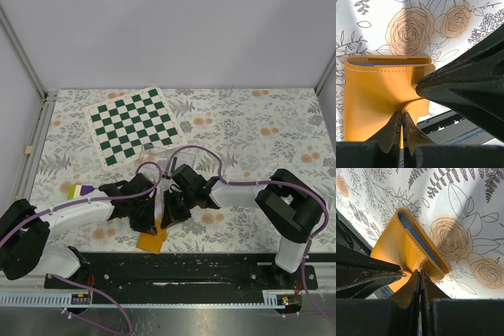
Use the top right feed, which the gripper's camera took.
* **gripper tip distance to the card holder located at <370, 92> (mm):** 38
